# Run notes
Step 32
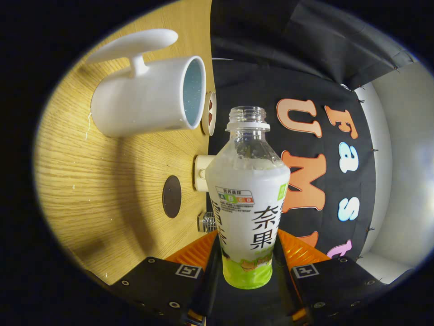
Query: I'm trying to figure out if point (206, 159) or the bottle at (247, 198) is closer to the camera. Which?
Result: Of the two, point (206, 159) and the bottle at (247, 198), the one nearest the camera is the bottle at (247, 198).
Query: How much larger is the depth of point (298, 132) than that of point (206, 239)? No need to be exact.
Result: How much farther point (298, 132) is than point (206, 239) from the camera: 61 cm.
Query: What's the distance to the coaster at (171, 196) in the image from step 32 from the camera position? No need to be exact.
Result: The camera sees the coaster at (171, 196) in the image from step 32 at a depth of 30 cm.
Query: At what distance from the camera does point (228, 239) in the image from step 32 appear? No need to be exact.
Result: Point (228, 239) in the image from step 32 sits 10 cm from the camera.
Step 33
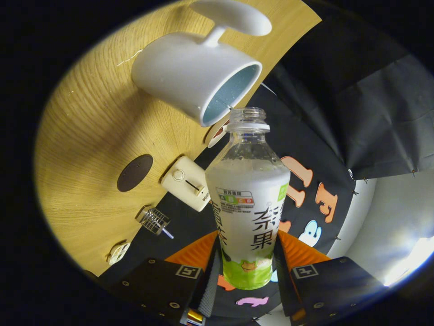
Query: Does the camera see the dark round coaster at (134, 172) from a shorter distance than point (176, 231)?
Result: Yes
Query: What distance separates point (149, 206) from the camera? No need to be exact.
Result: Relative to the camera, point (149, 206) sits at a depth of 46 cm.
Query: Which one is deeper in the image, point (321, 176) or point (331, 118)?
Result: Of point (331, 118) and point (321, 176), the one sitting further away is point (321, 176).
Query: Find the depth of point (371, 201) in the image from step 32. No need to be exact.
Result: The distance between the lens and point (371, 201) in the image from step 32 is 65 cm.
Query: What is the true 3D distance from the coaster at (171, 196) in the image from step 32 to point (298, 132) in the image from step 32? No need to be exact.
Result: From the coaster at (171, 196) in the image from step 32 to point (298, 132) in the image from step 32 it is 75 cm.
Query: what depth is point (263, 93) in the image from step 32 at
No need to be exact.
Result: Point (263, 93) in the image from step 32 sits 79 cm from the camera.
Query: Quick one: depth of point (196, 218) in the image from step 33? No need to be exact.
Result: Point (196, 218) in the image from step 33 appears at a camera distance of 64 cm.
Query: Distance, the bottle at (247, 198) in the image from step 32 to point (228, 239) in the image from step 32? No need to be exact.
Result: Measured point to point, the bottle at (247, 198) in the image from step 32 and point (228, 239) in the image from step 32 are 5 cm apart.
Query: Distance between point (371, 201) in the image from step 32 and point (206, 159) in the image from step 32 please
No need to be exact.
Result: As the crow flies, point (371, 201) in the image from step 32 to point (206, 159) in the image from step 32 is 130 cm.
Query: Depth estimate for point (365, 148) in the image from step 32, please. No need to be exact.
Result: The z-distance from the camera to point (365, 148) in the image from step 32 is 74 cm.
